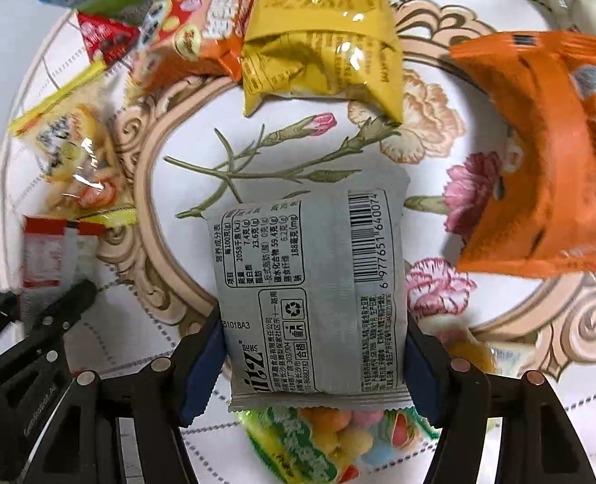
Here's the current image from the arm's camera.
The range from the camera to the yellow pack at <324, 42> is 9 centimetres.
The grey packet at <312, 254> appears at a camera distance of 9 centimetres.
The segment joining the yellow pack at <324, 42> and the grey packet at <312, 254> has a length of 8 centimetres.
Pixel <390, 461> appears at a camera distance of 11 centimetres.
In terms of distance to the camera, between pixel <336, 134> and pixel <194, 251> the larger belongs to pixel <194, 251>.
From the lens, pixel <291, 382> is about 10 centimetres away.
